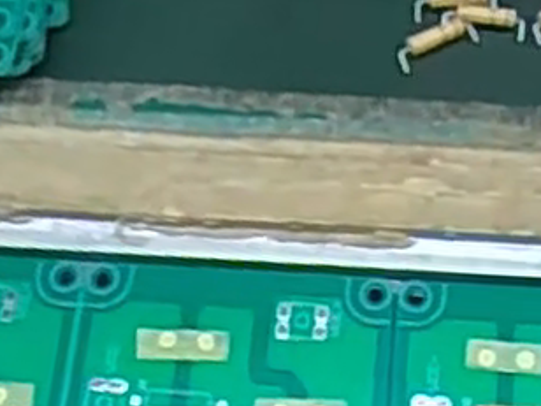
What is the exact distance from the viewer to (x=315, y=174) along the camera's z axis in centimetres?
34.4

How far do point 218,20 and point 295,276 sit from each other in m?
0.080

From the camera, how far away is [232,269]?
34.7 centimetres

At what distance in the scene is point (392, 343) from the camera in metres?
0.335

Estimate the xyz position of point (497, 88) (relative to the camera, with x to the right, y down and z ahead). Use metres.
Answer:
(0.064, -0.032, 0.348)

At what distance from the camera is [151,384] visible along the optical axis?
1.108 ft

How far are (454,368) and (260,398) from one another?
0.051 metres

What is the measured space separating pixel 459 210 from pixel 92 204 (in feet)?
0.326

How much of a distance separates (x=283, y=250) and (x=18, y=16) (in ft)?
0.313

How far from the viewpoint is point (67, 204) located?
1.147ft

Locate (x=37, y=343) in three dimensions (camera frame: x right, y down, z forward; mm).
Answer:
(-61, 37, 345)

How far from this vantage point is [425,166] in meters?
0.341

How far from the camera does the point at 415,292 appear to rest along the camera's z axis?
340mm

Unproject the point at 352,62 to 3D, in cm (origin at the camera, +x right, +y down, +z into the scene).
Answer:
(2.3, -4.0, 35.6)

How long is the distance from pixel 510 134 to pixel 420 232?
0.122 ft

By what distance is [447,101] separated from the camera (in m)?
0.347

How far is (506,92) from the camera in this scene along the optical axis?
34.8cm

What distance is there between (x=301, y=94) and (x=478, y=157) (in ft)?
0.174
